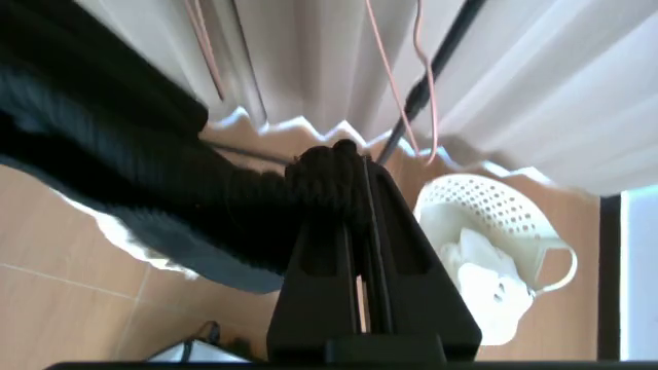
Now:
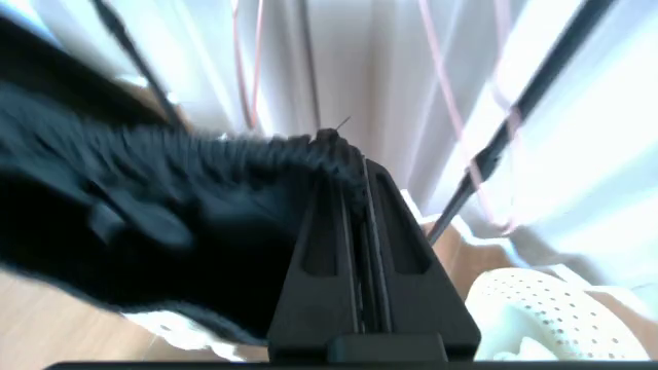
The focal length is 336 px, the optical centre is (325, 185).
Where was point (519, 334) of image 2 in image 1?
[458, 226]
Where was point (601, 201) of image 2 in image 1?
[514, 104]
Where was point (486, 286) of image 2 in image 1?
[429, 193]
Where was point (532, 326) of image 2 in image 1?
[467, 218]
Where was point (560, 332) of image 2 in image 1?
[489, 218]
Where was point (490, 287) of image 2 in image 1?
[432, 193]
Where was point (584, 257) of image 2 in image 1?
[502, 150]
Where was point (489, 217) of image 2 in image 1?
[424, 132]
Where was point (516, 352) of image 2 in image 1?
[457, 241]
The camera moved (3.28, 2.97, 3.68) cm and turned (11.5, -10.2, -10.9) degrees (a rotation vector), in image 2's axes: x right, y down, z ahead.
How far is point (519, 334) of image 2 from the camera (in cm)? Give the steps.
Same point in image 1: (458, 226)
Lens distortion: small
Without the rotation = (458, 226) rotated by (-11.5, 10.2, 10.9) degrees = (524, 340)
Shift in y = 340 − 334 = 6 px, too small to triangulate
Depth by eye ≈ 105.9 cm
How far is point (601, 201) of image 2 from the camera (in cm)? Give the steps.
Same point in image 1: (514, 104)
Lens distortion: too large to triangulate
Depth by eye ≈ 78.0 cm
